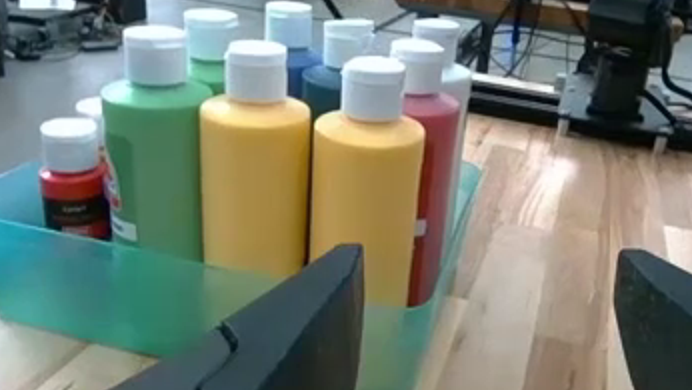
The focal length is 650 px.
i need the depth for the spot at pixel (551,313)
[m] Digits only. 0.42
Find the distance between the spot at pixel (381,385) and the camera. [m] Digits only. 0.32
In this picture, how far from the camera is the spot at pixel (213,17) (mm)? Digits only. 342
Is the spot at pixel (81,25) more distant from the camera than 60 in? Yep.
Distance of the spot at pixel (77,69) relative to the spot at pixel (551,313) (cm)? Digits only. 356
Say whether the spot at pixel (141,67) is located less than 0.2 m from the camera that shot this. Nope.
